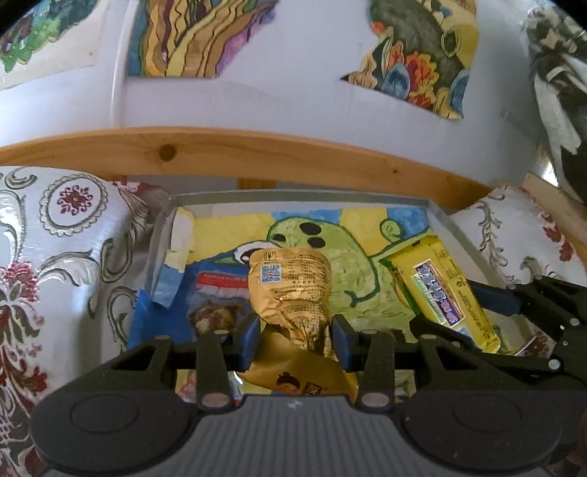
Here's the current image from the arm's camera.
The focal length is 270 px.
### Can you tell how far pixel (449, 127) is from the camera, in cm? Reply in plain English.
About 38.9 centimeters.

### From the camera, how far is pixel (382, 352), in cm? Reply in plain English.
8.4 centimeters or so.

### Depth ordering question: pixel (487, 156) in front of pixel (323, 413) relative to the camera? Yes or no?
No

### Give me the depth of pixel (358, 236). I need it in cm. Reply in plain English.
It's 32.3 centimeters away.

